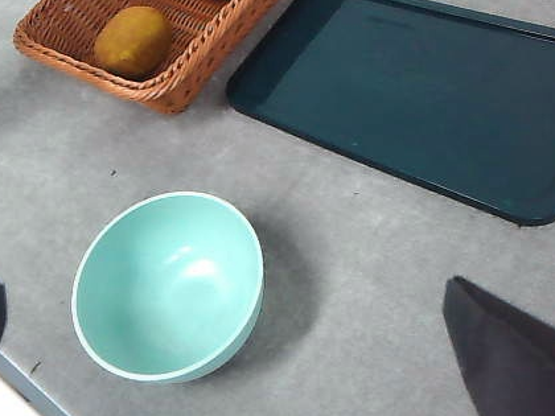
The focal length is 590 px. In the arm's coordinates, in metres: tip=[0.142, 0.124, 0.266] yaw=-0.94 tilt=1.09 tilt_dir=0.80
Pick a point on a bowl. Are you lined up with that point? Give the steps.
Bowl: at (169, 287)
Spot straight below the gripper: below the image
Offset right in the image ≈ -0.112 m
Offset up in the image ≈ 0.133 m
Image right, in the arm's axes = (cos(yaw), sin(yaw)) = (cos(-0.94), sin(-0.94)) = (0.590, -0.808)
Image up, in the arm's axes = (-sin(yaw), cos(yaw)) = (0.808, 0.590)
Move = offset right * image right + offset up * image up = -0.112 * (0.590, -0.808) + 0.133 * (0.808, 0.590) = (0.041, 0.169) m
New position = tip + move = (0.142, 0.124) + (0.041, 0.169) = (0.183, 0.293) m
Length of the move = sqrt(0.041^2 + 0.169^2) = 0.174 m
Lined up (within 0.02 m)? 0.174 >= 0.02, so no
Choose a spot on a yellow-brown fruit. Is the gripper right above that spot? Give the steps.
Yellow-brown fruit: at (135, 40)
Spot straight below the gripper: below the image
Offset right in the image ≈ -0.135 m
Offset up in the image ≈ 0.337 m
Image right, in the arm's axes = (cos(yaw), sin(yaw)) = (cos(-0.94), sin(-0.94)) = (0.590, -0.808)
Image up, in the arm's axes = (-sin(yaw), cos(yaw)) = (0.808, 0.590)
Move = offset right * image right + offset up * image up = -0.135 * (0.590, -0.808) + 0.337 * (0.808, 0.590) = (0.193, 0.308) m
New position = tip + move = (0.142, 0.124) + (0.193, 0.308) = (0.335, 0.432) m
Length of the move = sqrt(0.193^2 + 0.308^2) = 0.363 m
Lined up (within 0.02 m)? 0.363 >= 0.02, so no
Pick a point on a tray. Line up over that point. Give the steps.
Tray: at (432, 97)
Spot straight below the gripper: below the image
Offset right in the image ≈ 0.086 m
Offset up in the image ≈ 0.259 m
Image right, in the arm's axes = (cos(yaw), sin(yaw)) = (cos(-0.94), sin(-0.94)) = (0.590, -0.808)
Image up, in the arm's axes = (-sin(yaw), cos(yaw)) = (0.808, 0.590)
Move = offset right * image right + offset up * image up = 0.086 * (0.590, -0.808) + 0.259 * (0.808, 0.590) = (0.260, 0.083) m
New position = tip + move = (0.142, 0.124) + (0.260, 0.083) = (0.402, 0.207) m
Length of the move = sqrt(0.260^2 + 0.083^2) = 0.273 m
Lined up already (within 0.02 m)? 0.273 >= 0.02, so no
